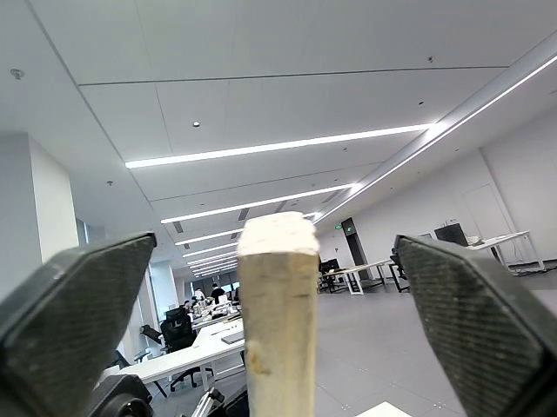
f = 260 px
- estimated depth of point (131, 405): 0.152 m
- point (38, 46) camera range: 1.406 m
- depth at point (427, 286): 0.075 m
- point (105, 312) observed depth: 0.069 m
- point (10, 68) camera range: 1.462 m
